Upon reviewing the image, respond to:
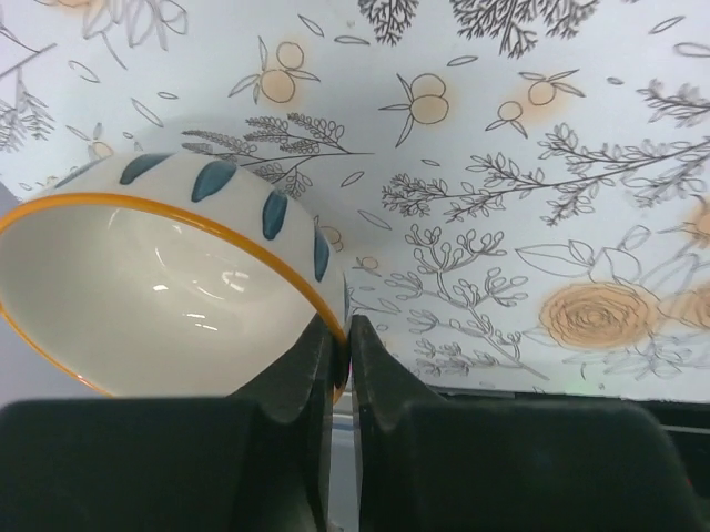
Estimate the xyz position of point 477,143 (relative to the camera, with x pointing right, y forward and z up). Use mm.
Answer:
(40, 131, 38)

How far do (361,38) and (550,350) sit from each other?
0.14m

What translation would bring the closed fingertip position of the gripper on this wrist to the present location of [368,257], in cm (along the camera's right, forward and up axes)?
(1.1, 2.8, 2.3)

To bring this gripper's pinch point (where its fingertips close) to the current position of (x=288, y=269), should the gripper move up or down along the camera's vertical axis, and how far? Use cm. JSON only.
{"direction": "up", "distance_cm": 1.8}

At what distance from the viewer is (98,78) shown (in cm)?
15.3

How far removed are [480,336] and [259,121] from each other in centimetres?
12.8

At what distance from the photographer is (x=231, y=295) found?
0.605 ft

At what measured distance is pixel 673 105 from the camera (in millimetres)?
109

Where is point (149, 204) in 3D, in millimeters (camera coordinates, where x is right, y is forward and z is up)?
(-49, 107, 16)

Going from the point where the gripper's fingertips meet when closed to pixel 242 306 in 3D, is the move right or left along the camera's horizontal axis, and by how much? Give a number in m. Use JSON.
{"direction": "left", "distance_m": 0.043}

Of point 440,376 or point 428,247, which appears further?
point 440,376

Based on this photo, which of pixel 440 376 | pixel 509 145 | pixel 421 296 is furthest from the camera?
pixel 440 376

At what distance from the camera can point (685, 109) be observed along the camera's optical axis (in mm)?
108

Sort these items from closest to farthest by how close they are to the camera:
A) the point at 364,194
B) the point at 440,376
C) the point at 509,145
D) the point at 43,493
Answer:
the point at 43,493, the point at 509,145, the point at 364,194, the point at 440,376

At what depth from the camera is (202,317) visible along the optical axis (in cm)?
18.6

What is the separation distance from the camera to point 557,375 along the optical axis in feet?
0.64

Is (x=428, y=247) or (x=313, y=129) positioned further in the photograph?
(x=428, y=247)

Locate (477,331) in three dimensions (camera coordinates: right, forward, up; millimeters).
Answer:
(58, 191, -27)

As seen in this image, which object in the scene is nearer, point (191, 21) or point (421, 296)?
point (191, 21)

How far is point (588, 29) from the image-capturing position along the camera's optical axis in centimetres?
10.3

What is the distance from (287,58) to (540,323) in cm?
13.7

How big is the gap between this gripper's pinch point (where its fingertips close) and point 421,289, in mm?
47

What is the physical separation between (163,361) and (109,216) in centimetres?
6.5

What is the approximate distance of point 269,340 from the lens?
184 millimetres

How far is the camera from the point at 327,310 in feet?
0.40

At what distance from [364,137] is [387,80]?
0.02 m

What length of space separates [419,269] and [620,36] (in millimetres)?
98
